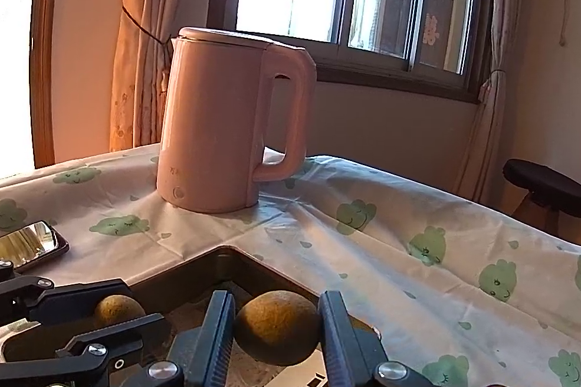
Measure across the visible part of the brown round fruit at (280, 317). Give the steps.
Real size ≈ 2.4 cm
Endpoints: (267, 363), (288, 291)
Size in pixels = √((288 − 267)² + (363 − 291)²) = 75 px
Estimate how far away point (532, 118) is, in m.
1.938
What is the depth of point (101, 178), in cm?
43.5
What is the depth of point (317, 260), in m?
0.370
